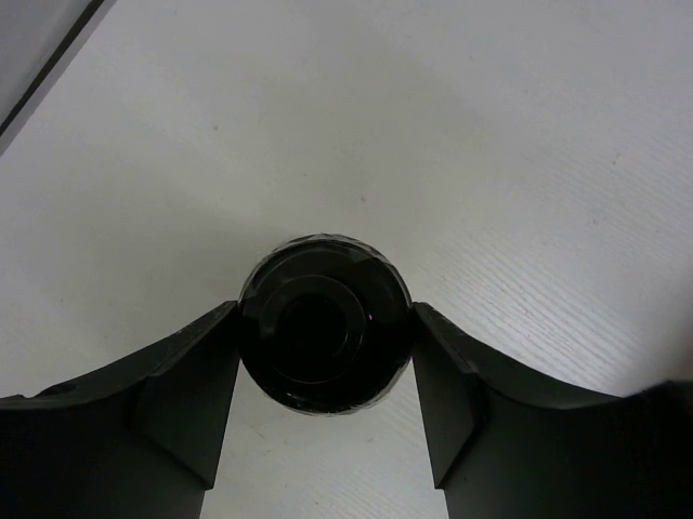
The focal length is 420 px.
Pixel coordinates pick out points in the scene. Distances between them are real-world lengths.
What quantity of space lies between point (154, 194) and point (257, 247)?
0.233ft

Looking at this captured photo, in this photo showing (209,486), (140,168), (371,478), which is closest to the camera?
(209,486)

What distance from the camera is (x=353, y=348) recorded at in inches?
5.08

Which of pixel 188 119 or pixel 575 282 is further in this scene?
pixel 188 119

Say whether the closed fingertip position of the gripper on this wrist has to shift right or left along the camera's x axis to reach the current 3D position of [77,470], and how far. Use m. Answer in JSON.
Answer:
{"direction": "left", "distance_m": 0.032}

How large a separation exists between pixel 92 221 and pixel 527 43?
0.916 ft

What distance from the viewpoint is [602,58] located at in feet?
0.793

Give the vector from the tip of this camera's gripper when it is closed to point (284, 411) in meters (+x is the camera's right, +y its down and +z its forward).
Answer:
(-0.026, 0.066, 0.088)

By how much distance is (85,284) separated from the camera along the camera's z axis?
250mm

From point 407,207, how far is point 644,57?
0.162m

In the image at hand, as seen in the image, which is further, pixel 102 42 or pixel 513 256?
pixel 102 42

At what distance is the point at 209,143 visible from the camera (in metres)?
0.252

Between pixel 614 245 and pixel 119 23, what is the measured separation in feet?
1.066

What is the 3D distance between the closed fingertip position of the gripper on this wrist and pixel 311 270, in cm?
2.5

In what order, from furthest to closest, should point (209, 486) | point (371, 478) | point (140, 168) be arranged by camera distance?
point (140, 168)
point (371, 478)
point (209, 486)

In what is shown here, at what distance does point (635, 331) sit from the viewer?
230 mm

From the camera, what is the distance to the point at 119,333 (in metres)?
0.246

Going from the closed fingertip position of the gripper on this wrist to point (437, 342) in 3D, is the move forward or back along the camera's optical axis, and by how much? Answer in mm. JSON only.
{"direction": "back", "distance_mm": 42}

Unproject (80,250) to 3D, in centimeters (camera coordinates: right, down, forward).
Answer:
(-15.5, -0.9, 25.1)

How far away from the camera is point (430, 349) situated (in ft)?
0.384

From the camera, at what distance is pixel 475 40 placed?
0.810 feet

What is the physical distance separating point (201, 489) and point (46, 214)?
0.225 metres

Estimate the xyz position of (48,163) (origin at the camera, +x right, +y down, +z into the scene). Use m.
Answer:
(-0.179, -0.063, 0.257)

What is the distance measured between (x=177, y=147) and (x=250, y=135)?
0.045m

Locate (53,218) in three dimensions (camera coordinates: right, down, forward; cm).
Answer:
(-17.3, -2.8, 25.4)

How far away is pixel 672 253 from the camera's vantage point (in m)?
0.232
